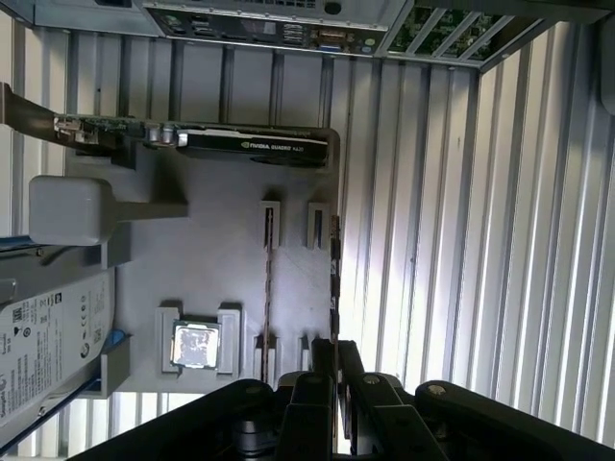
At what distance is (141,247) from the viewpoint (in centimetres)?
29.3

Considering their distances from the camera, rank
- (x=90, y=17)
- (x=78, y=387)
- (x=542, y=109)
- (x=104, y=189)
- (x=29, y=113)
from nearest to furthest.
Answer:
(x=104, y=189) < (x=29, y=113) < (x=78, y=387) < (x=90, y=17) < (x=542, y=109)

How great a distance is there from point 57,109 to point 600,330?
1.589 feet

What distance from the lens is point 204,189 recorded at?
0.29 m

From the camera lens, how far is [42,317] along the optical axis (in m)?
0.21

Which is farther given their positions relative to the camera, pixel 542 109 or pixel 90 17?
pixel 542 109

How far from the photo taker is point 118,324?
0.30 m

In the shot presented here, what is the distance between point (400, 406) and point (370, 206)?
22.1 centimetres

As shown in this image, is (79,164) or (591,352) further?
(591,352)

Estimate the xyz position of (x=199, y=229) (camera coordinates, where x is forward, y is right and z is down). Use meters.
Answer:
(0.295, -0.084, -0.004)

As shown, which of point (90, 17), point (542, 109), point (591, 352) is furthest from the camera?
point (591, 352)

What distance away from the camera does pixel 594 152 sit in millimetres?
314

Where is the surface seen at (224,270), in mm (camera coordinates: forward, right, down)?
(299, -66, 28)

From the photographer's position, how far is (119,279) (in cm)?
29.5

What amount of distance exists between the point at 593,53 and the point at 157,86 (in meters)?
0.35

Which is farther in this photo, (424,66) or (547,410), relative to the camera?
(547,410)

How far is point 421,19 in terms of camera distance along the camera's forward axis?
230 millimetres

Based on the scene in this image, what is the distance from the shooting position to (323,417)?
0.301 ft

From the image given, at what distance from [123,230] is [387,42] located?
23.3 cm

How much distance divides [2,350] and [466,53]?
1.107ft

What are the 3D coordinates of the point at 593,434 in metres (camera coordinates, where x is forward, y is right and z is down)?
(0.336, 0.254, 0.179)

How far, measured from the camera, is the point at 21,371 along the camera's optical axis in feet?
0.65

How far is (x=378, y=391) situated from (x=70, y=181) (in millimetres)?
144
